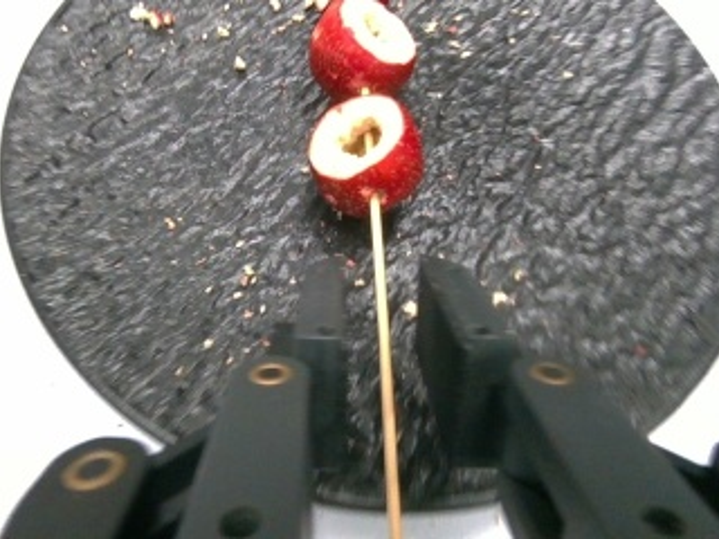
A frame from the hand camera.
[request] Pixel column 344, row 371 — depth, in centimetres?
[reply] 7.5 cm
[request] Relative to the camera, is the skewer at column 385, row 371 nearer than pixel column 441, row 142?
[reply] Yes
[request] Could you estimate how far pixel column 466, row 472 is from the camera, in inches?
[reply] 4.1 in
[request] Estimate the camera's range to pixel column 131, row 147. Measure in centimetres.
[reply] 13.5 cm
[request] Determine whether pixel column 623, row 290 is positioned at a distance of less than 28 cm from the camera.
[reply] Yes
